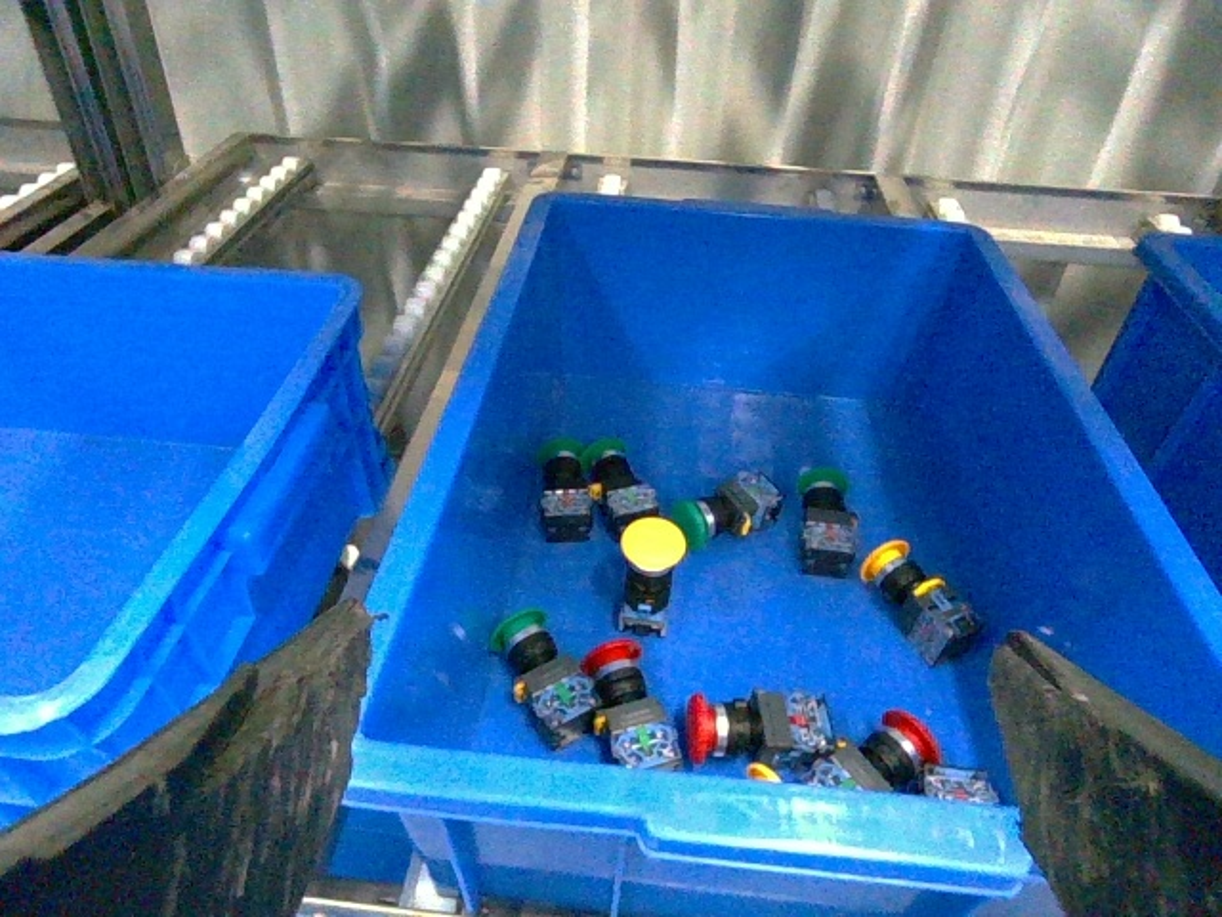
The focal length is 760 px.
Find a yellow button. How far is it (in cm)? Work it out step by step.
Pixel: (655, 545)
Endpoints: (621, 545), (686, 545)
Span in the image = 686 - 621 = 65 px
Real span ~ 4.2 cm
Distance from the camera = focal length * real span / span in the image = 760 * 4.2 / 65 = 49.1 cm
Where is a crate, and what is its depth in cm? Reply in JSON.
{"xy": [193, 459], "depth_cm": 62.0}
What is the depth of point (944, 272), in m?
0.646
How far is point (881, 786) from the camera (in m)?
0.397
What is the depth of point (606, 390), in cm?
73.8
